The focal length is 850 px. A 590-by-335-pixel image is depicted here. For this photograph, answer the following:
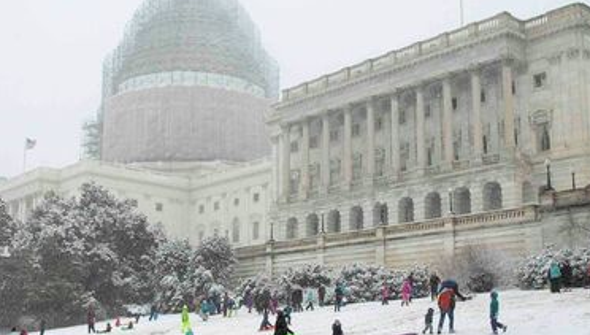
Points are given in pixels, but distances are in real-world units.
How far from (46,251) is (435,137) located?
3665 cm

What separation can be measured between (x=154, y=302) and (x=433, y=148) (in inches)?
1269

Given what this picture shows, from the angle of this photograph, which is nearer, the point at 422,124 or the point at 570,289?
the point at 570,289

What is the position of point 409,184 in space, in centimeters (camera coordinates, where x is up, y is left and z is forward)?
(-155, -987, 7452)

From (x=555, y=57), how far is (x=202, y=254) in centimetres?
3291

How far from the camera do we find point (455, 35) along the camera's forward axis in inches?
2912

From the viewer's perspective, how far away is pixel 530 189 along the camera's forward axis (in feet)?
225

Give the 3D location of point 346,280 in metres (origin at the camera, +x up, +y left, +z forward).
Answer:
(-6.67, -3.03, 50.26)

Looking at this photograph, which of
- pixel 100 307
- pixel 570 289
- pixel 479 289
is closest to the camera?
pixel 570 289

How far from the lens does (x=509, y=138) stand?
6940 centimetres

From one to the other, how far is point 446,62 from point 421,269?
3028 centimetres

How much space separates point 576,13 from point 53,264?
1748 inches

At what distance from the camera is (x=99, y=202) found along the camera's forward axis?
6216 cm

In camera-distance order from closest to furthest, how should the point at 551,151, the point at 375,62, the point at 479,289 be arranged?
the point at 479,289, the point at 551,151, the point at 375,62

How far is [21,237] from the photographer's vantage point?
57895 mm

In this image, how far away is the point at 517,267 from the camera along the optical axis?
1710 inches

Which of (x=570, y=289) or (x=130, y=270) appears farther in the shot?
(x=130, y=270)

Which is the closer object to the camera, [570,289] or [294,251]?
[570,289]

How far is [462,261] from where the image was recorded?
157 ft

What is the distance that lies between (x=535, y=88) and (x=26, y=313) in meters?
44.0

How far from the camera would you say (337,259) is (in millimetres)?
56234

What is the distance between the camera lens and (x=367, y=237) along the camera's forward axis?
2164 inches

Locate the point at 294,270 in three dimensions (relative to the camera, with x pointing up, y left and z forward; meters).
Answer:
(-6.61, 0.06, 54.13)
